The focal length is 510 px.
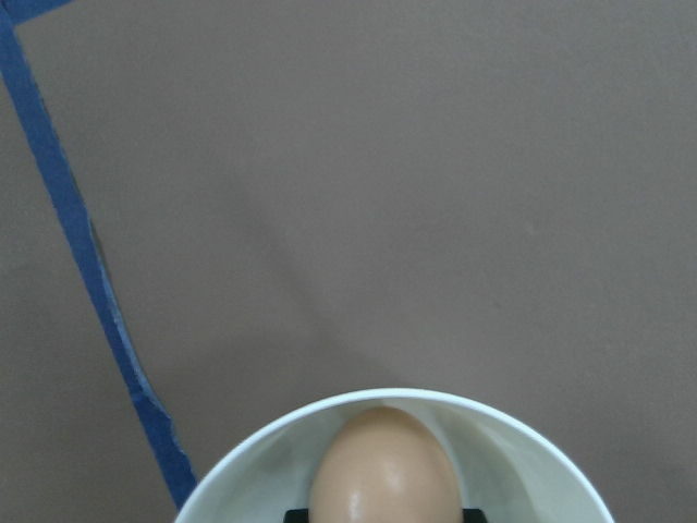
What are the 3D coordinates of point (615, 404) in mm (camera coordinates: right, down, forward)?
(91, 48, 173)

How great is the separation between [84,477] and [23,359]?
0.045 meters

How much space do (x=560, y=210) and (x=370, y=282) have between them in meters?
0.070

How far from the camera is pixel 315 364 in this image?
0.565ft

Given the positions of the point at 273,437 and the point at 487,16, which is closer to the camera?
the point at 273,437

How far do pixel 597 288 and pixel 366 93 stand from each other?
0.340 feet

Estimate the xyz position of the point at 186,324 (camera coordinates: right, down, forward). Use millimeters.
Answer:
(-55, 20, 172)

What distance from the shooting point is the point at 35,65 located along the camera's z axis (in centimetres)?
17.3

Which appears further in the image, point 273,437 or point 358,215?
point 358,215

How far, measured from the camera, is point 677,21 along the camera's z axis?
0.578ft

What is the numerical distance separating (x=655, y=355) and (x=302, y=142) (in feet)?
0.464

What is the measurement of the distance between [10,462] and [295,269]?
11.6cm

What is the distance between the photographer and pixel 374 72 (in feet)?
0.572

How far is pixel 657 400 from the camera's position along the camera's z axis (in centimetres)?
17.3

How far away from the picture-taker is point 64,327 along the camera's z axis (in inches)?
6.74

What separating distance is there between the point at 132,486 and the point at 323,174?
0.406 ft

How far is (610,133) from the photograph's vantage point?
6.89 inches

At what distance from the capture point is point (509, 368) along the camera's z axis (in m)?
0.173

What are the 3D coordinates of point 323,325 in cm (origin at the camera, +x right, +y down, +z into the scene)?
(-0.9, 2.1, 17.2)

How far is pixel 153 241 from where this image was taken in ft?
0.565
